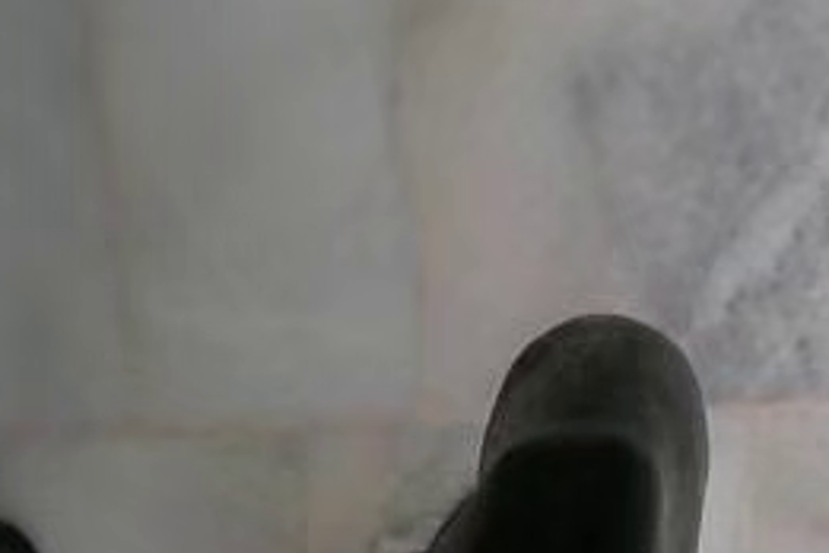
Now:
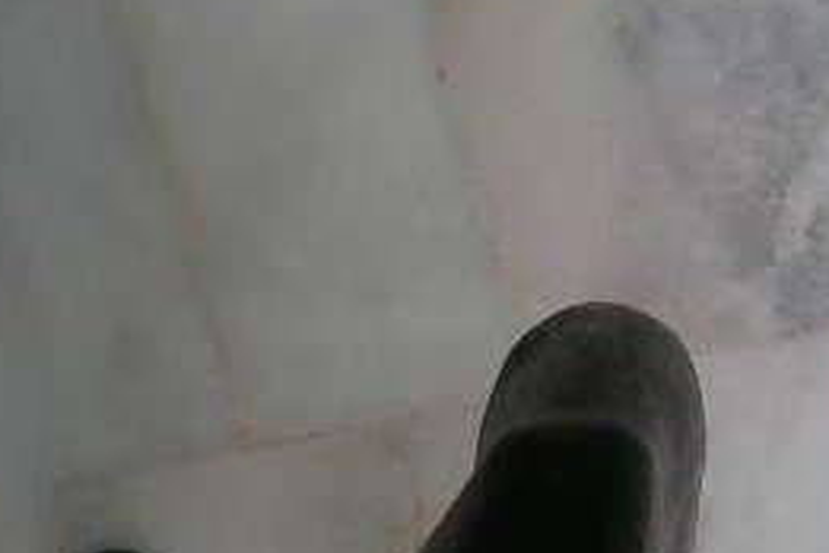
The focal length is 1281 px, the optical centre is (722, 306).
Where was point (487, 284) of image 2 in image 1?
[408, 310]
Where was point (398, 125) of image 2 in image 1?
[345, 141]
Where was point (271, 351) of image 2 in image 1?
[181, 342]
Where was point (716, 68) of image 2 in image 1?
[663, 136]
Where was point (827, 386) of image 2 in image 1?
[723, 457]
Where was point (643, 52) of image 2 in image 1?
[595, 110]
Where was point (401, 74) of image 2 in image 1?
[356, 92]
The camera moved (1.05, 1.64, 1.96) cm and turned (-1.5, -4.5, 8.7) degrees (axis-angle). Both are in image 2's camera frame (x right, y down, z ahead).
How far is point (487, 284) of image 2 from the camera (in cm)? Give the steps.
In image 1: (408, 310)
Lens distortion: small
With the camera's turn undone = (408, 310) rotated by (1.5, 4.5, -8.7) degrees = (514, 316)
Disparity in y = 316 - 284 = 32 px
Pixels from centre = 316 - 306 = 10 px
Depth = (focal length * move down - pixels from centre * move ahead) / disparity = (1281 * 1.64 - 10 * 1.96) / 32 = (2100.84 - 19.6) / 32 = 2081.24 / 32 = 65.0 cm
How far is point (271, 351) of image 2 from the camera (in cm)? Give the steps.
In image 1: (181, 342)
Lens distortion: small
With the camera's turn undone = (181, 342) rotated by (1.5, 4.5, -8.7) degrees = (305, 379)
Disparity in x = 305 - 271 = 34 px
Pixels from centre = 305 - 722 = -417 px
Depth = (focal length * move right - pixels from centre * move ahead) / disparity = (1281 * 1.05 - (-417) * 1.96) / 34 = (1345.05 - (-817.32)) / 34 = 2162.37 / 34 = 63.6 cm
